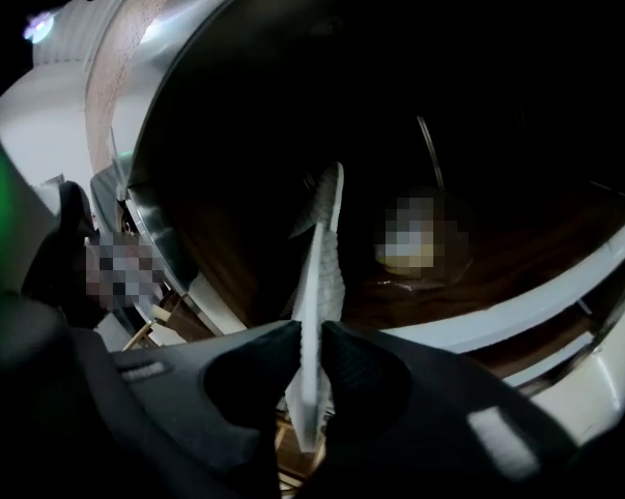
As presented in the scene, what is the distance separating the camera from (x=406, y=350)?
0.177ft

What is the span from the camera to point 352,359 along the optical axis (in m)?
0.069

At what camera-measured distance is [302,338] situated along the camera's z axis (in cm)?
9.8

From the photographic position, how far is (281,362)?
0.253 feet

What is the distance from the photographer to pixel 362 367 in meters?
0.063

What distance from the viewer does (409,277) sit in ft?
0.544

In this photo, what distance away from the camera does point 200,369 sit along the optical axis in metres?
0.039

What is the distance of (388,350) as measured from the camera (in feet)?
0.180

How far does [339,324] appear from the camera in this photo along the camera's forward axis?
0.308ft

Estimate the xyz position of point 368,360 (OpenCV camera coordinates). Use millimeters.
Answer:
(25, 50, 60)
